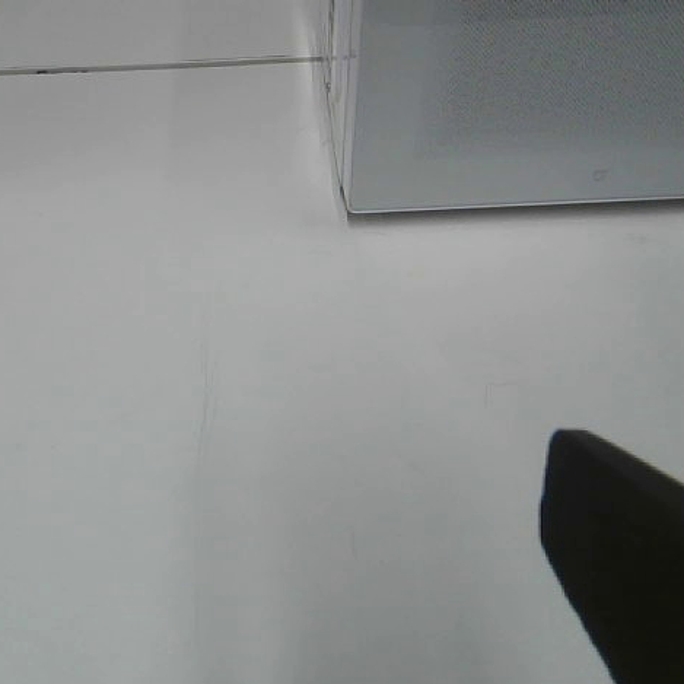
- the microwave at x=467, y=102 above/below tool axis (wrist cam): Up 36 mm.
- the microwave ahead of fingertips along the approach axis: 393 mm.
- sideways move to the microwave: Right 144 mm.
